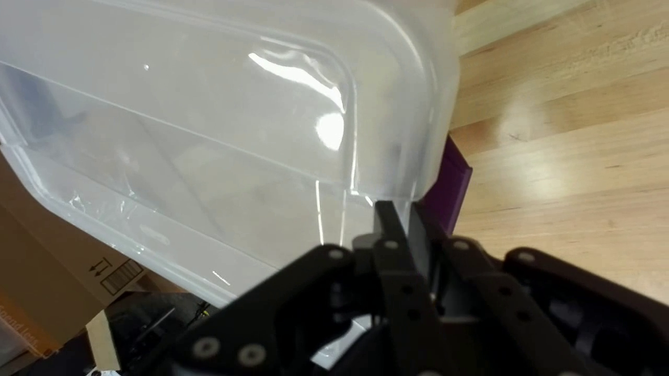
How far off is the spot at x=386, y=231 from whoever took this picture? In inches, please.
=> Approximately 5.5 in.
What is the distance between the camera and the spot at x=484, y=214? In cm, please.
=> 34.0 cm, roughly.
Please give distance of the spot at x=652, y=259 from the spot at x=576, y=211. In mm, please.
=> 66 mm or so.
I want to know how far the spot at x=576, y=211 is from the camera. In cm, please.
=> Approximately 29.6 cm.
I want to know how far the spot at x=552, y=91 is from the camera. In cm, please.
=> It's about 25.9 cm away.
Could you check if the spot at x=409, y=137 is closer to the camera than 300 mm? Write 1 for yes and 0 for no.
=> 1
